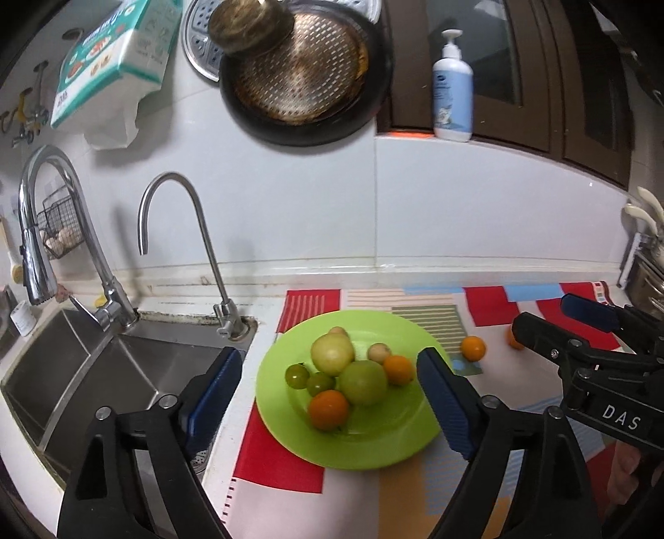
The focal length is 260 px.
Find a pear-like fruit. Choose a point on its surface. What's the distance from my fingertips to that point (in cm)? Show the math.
Where the fingertips would meet: pixel (328, 348), depth ≈ 13.1 cm
Pear-like fruit: pixel (333, 353), depth ≈ 26.4 cm
Forward = object depth - fingertip depth = 26.4 - 13.1 = 13.3 cm
Right of the fingertips ≈ 0.5 cm
Down from the fingertips ≈ 4.2 cm
Distance = √(forward² + right² + down²) = √(13.3² + 0.5² + 4.2²) = 14.0 cm
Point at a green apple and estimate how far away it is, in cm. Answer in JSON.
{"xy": [363, 382], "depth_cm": 22.7}
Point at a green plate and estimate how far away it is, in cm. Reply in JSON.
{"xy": [386, 440], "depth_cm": 20.2}
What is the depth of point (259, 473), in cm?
18.1
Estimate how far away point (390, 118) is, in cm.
33.9
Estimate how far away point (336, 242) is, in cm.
39.4
